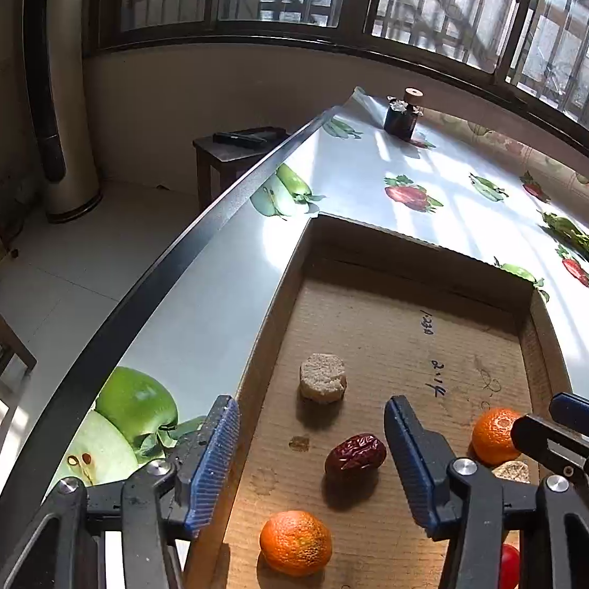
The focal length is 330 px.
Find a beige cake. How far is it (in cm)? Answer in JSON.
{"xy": [322, 377], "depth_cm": 17.5}
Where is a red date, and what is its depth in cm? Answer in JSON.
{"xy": [356, 458], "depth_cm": 14.6}
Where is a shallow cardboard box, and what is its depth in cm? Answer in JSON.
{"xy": [412, 249], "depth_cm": 24.3}
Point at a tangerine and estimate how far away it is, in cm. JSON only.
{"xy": [296, 542], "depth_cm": 11.1}
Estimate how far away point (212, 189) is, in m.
1.228
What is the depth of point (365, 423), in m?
0.177
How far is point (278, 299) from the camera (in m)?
0.189
